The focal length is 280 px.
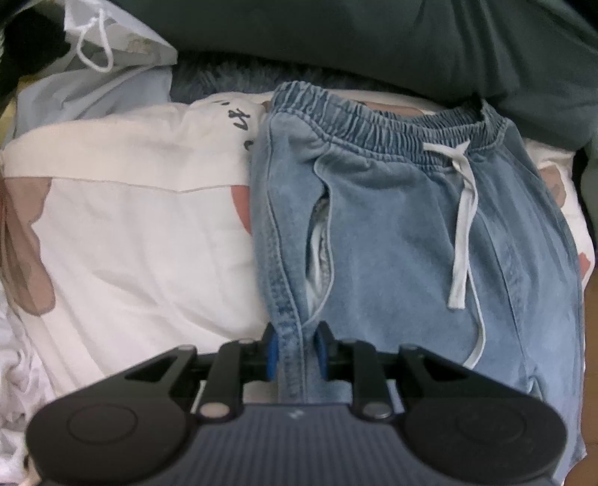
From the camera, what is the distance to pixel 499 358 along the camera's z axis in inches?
8.70

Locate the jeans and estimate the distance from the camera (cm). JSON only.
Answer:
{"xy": [411, 232], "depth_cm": 22.3}

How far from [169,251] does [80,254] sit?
6.1cm

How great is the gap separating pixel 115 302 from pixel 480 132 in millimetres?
372

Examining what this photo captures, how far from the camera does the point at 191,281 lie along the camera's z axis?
168 mm

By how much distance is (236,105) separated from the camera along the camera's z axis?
7.93 inches

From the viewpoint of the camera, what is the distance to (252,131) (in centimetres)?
20.3

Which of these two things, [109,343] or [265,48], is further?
[265,48]

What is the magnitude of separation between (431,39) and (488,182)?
0.174 m

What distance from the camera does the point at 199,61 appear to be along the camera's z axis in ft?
0.703

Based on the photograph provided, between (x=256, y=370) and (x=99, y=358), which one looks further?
(x=99, y=358)

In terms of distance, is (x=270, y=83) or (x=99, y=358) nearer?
(x=99, y=358)

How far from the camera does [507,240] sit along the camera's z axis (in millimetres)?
249

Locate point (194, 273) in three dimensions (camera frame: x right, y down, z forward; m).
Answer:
(-0.065, 0.010, 0.170)

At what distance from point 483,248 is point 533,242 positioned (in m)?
0.138

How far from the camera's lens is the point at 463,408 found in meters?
0.054

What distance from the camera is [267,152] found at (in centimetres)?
18.4

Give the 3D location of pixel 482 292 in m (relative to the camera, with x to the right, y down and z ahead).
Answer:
(0.185, 0.034, 0.232)
